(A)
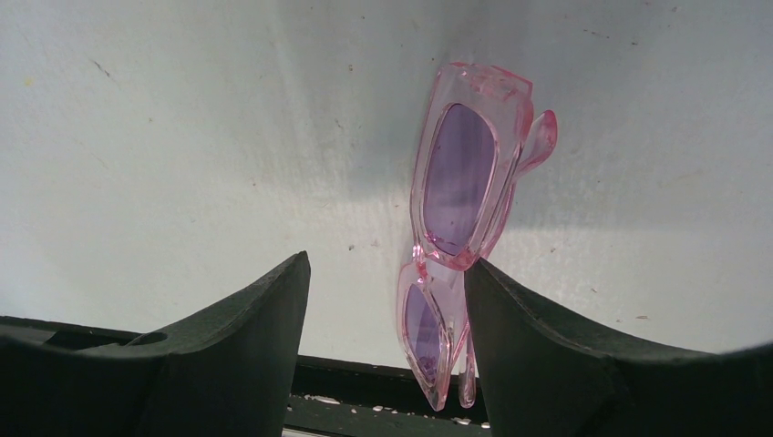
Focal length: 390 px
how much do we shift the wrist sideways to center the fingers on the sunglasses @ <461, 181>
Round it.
0.03 m to the right.
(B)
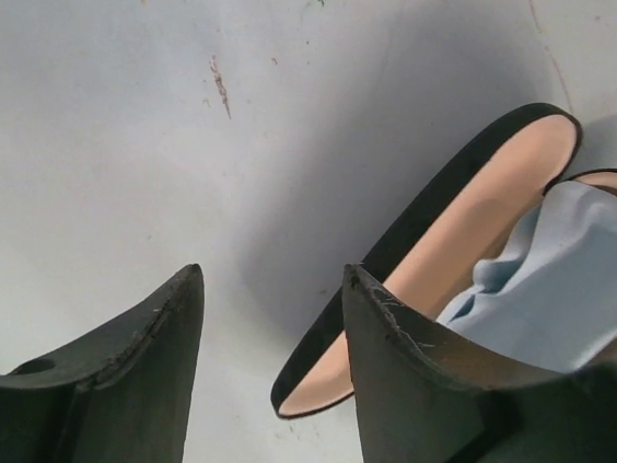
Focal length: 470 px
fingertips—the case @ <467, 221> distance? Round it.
About 0.07 m.
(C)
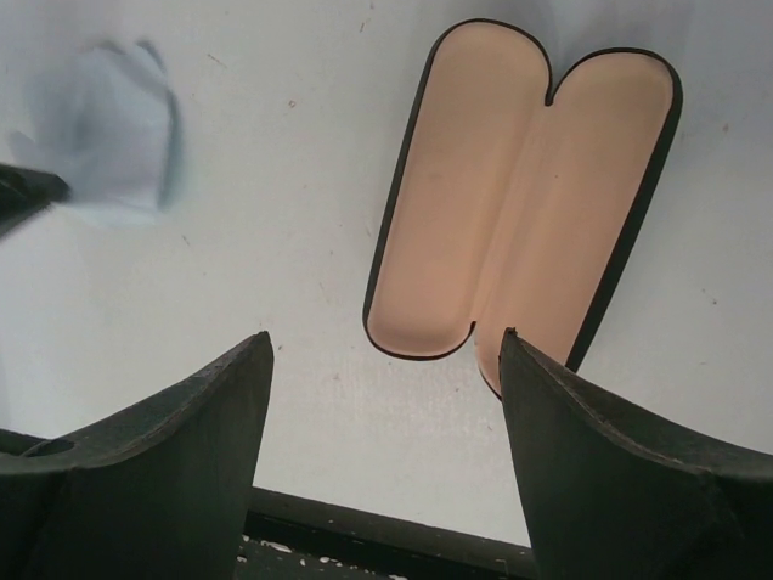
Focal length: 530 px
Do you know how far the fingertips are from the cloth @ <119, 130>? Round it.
About 0.29 m.
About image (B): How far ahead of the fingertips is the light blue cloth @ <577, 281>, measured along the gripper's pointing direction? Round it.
About 0.01 m.
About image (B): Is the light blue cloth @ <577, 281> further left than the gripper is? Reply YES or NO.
NO.
